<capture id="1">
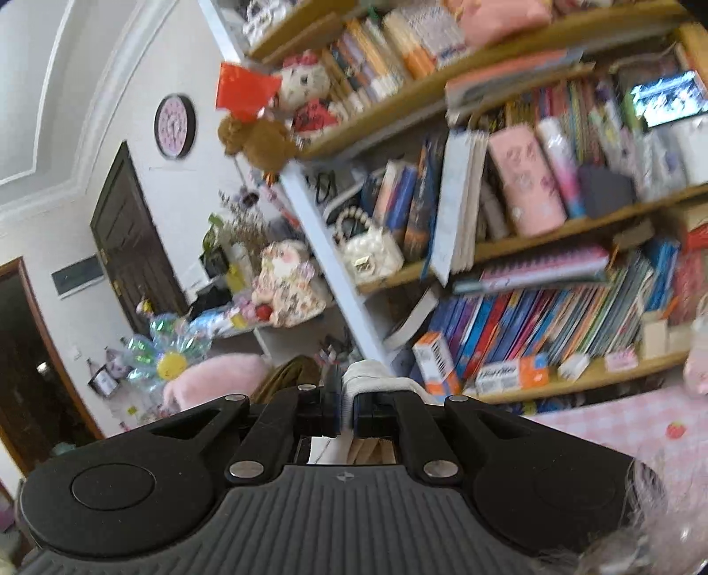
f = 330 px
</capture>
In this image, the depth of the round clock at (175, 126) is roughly 112.4 cm.
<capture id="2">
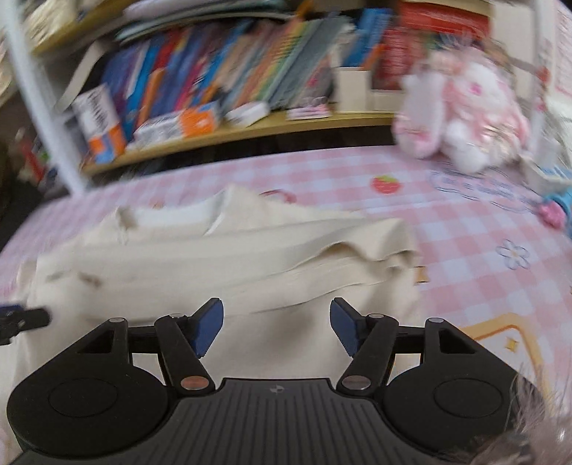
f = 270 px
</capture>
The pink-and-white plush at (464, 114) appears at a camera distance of 28.1 cm.
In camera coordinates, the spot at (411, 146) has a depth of 34.8 cm.
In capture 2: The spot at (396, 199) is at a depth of 31.1 cm.
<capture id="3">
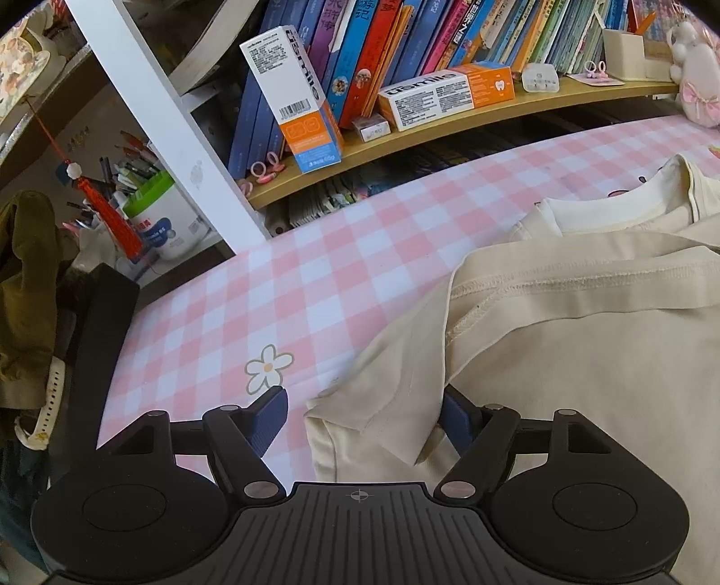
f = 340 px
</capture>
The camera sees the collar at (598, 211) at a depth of 17.8 cm.
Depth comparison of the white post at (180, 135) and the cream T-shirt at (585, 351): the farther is the white post.
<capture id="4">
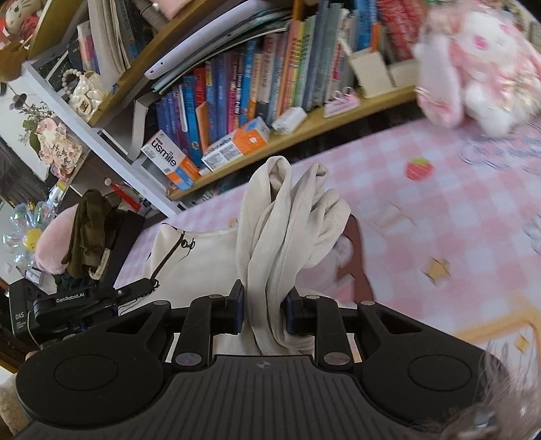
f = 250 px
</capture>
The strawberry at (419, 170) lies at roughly 26.5 cm from the camera.
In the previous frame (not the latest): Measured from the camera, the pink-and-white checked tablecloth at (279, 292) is 26.5 cm away.
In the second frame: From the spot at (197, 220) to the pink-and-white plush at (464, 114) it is 36.8 cm.
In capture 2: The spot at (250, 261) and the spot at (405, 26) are 44.2 cm apart.
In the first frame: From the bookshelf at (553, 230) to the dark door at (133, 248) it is 214.9 cm.
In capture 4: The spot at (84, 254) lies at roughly 60.3 cm from the camera.
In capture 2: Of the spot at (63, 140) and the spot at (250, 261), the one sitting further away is the spot at (63, 140).
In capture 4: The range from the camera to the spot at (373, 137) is 35.3 cm.
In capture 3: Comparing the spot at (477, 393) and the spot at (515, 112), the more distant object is the spot at (515, 112).
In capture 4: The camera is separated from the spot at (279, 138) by 45.0 cm.
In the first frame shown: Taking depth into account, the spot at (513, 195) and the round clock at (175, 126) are 129.2 cm apart.
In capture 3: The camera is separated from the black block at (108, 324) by 31.0 cm.
